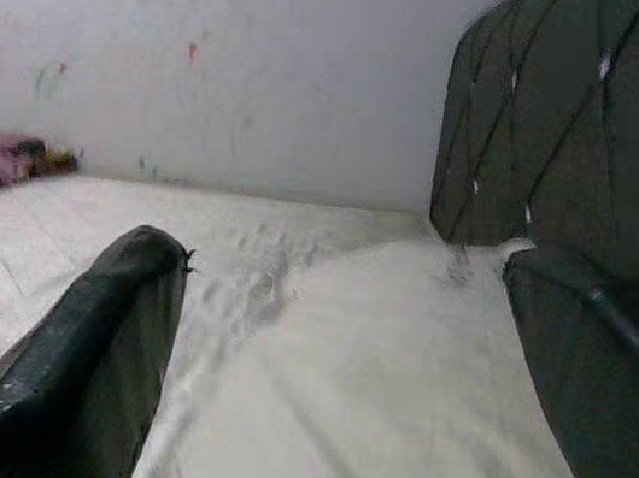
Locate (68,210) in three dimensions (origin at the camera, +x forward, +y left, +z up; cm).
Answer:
(108.1, 55.8, 6.4)

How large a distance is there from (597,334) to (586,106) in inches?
21.08

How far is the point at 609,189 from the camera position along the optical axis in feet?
1.523

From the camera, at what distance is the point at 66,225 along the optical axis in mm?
970

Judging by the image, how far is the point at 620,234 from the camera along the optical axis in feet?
1.438

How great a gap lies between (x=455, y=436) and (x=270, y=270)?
639 millimetres

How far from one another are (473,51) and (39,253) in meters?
0.921

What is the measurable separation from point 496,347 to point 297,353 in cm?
11.8

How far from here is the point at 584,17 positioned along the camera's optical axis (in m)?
0.564

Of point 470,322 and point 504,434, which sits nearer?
point 504,434

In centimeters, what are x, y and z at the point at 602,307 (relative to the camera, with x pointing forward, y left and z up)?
(7.4, -4.1, -1.0)

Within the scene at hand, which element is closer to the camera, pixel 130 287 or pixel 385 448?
pixel 130 287

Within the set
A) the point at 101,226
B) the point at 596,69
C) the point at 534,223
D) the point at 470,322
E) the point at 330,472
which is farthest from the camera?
the point at 101,226

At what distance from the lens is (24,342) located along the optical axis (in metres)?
0.062

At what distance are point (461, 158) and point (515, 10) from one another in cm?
30.3

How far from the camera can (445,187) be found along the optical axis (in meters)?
1.158

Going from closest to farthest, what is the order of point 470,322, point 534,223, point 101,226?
point 470,322
point 534,223
point 101,226

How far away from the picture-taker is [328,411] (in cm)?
25.0

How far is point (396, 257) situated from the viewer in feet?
1.498

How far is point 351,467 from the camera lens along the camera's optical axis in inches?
8.58

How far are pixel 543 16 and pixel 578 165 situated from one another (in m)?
0.282

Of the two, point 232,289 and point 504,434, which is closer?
point 504,434

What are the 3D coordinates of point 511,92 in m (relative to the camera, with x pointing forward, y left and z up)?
(0.770, -0.296, 0.227)
